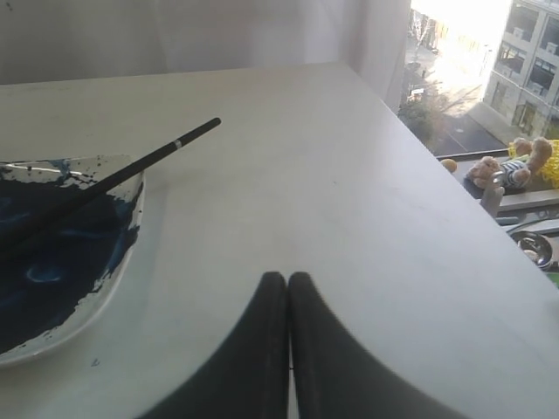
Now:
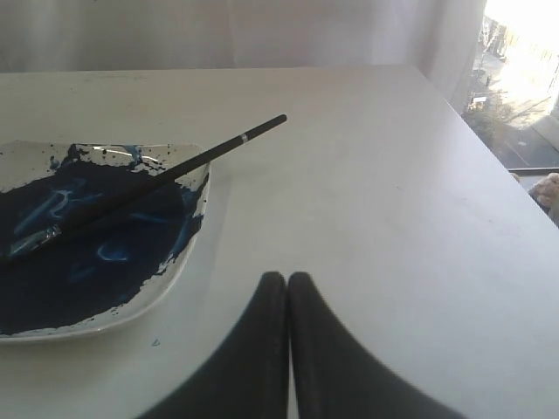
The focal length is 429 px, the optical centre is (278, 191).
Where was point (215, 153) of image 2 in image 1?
[148, 161]
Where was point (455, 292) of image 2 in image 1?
[389, 279]
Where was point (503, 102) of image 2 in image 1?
[439, 92]
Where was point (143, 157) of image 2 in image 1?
[72, 171]
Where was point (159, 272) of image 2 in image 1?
[94, 290]
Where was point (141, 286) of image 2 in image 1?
[76, 306]
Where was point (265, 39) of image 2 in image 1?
[199, 43]
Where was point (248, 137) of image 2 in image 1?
[182, 143]
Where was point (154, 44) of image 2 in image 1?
[82, 52]
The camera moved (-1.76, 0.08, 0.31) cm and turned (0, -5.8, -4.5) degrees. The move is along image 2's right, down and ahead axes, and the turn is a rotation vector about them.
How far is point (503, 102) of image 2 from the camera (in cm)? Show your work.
Match in image 1: (439, 92)
Lens distortion: small
With the camera's turn undone = (439, 92) rotated by (0, 5.8, 4.5) degrees = (498, 103)
Disparity in x = 498 - 503 = -5 px, too small to triangulate
Estimated depth ≈ 202.8 cm
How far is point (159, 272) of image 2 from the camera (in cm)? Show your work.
Match in image 1: (94, 290)
Lens distortion: small
With the camera's turn undone = (94, 290) rotated by (0, 5.8, 4.5) degrees = (137, 274)
Disparity in x = 137 - 159 = -22 px
Pixels from centre = 137 - 278 = -141 px
Depth = (focal length * move right - pixels from centre * move ahead) / disparity = (429 * (-1.76) - (-141) * 0.31) / (-22) = (-755.04 - (-43.71)) / (-22) = -711.33 / (-22) = 32.3 cm
